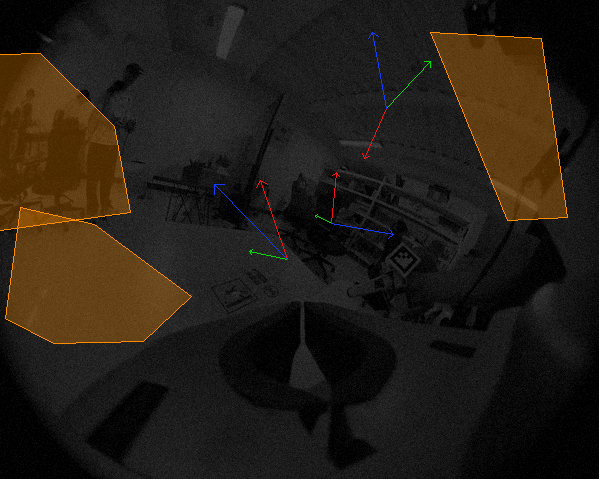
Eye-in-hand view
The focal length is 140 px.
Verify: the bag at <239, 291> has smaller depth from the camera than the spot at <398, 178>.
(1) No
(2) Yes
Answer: 2
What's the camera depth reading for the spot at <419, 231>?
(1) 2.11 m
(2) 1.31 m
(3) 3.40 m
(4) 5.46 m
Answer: 3
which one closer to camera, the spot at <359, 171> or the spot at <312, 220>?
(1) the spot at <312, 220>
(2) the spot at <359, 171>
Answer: 1
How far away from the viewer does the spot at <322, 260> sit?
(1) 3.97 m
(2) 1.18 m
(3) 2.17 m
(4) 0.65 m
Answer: 3
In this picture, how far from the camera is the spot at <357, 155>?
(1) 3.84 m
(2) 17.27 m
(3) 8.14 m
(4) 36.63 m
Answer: 1
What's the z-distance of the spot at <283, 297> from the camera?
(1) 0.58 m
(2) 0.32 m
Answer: 2
